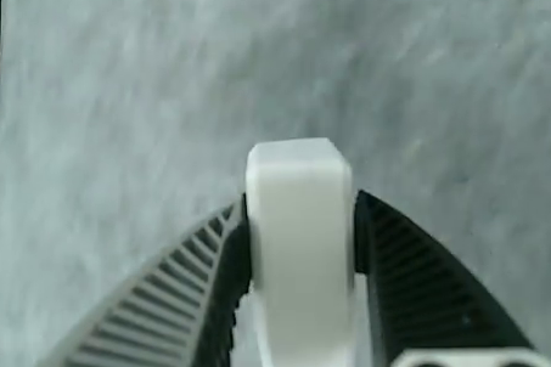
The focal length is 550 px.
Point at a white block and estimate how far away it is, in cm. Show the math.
Location: (299, 283)
Endpoints: (252, 270), (354, 269)
Size in the image = √((354 - 252)² + (270 - 269)²) = 102 px
True size ≈ 2.2 cm
Distance = focal length × true size / size in the image = 550 × 2.2 / 102 = 11.9 cm
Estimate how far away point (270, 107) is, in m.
0.17
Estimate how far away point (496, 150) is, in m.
0.15
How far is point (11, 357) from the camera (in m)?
0.24
